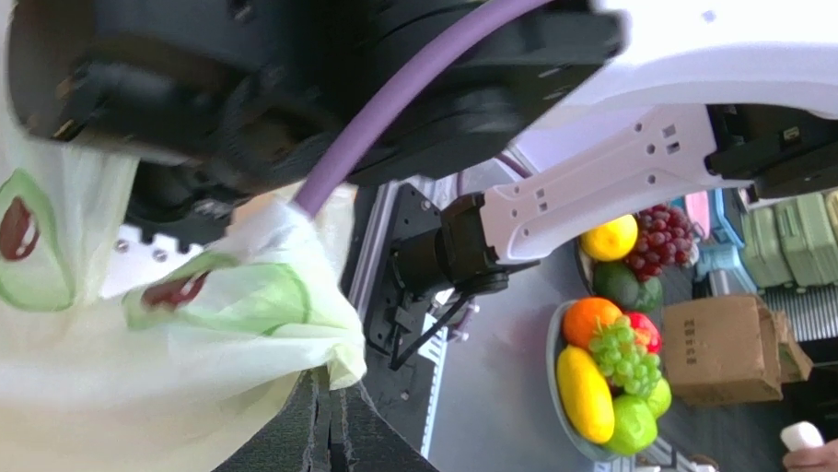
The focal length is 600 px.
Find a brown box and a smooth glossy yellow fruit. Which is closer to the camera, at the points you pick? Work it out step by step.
Brown box: at (732, 355), depth ≈ 289.4 cm
Smooth glossy yellow fruit: at (585, 394), depth ≈ 73.1 cm
Depths: 73.1 < 289.4
Answer: smooth glossy yellow fruit
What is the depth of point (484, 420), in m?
0.671
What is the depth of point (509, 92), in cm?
18.6
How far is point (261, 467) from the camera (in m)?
0.085
